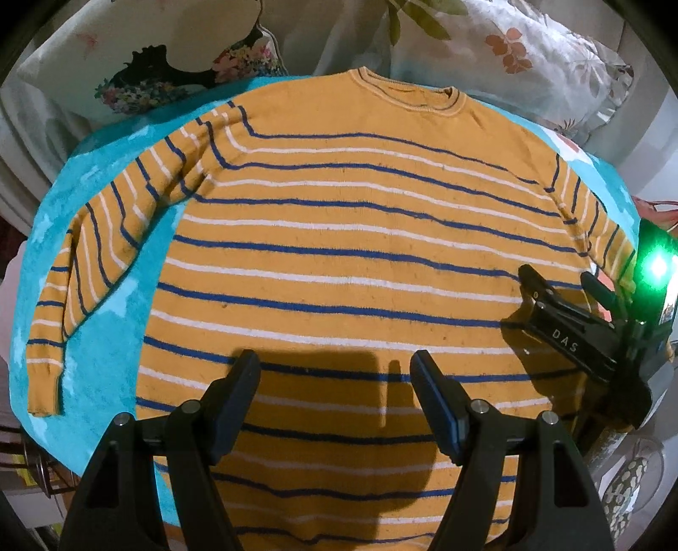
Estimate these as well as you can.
Is the separation between the surface at 257,182 and the camera under 100 mm? (Y/N)
N
Find which of the surface at 223,98 and the surface at 457,357 lies farther from the camera.
the surface at 223,98
Does the surface at 462,247 fall at a range of less than 400 mm from the camera? (Y/N)
Y
does the surface at 553,310 sit further than 80 mm away from the lens
(Y/N)
Y
